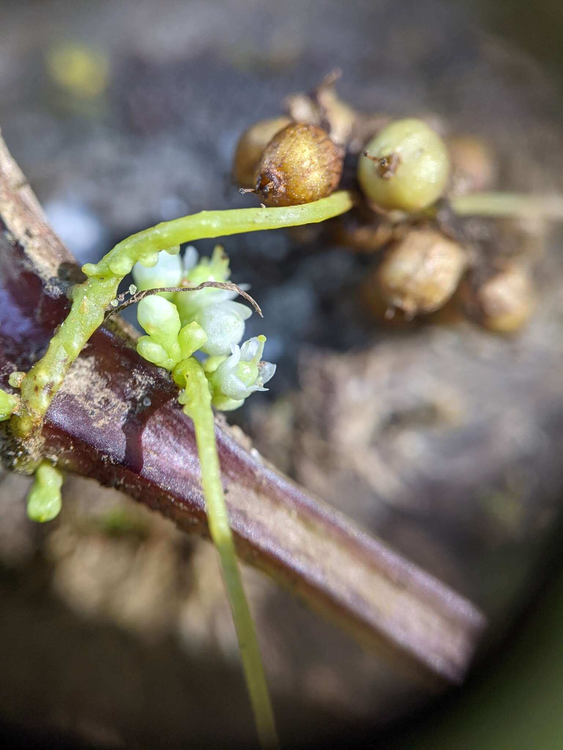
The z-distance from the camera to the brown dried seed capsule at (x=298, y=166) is 0.8 inches.
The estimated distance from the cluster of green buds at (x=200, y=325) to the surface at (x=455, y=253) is 0.4 inches.
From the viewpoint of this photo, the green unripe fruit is 0.9 inches away.
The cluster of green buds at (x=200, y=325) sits 0.8 inches from the camera.
